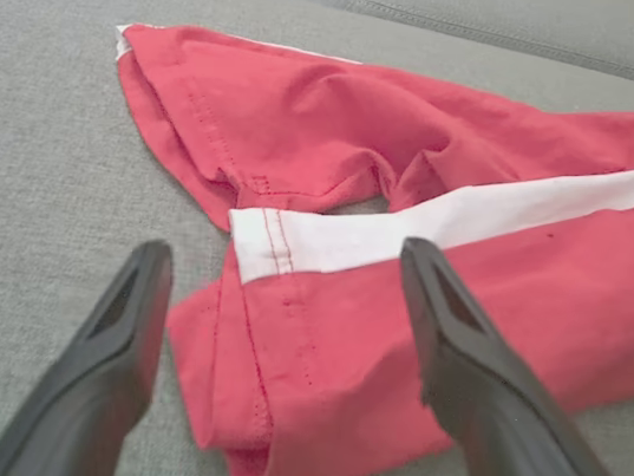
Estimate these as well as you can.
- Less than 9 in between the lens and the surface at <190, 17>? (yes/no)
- No.
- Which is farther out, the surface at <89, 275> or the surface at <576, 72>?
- The surface at <576, 72>.
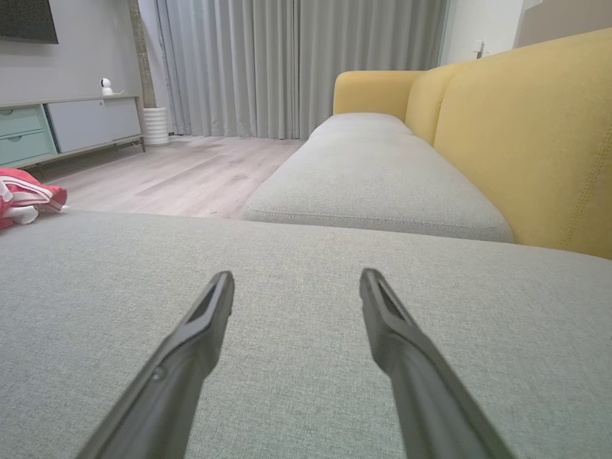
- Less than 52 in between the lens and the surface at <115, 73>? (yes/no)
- No.
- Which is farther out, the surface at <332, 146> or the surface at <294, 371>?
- The surface at <332, 146>.
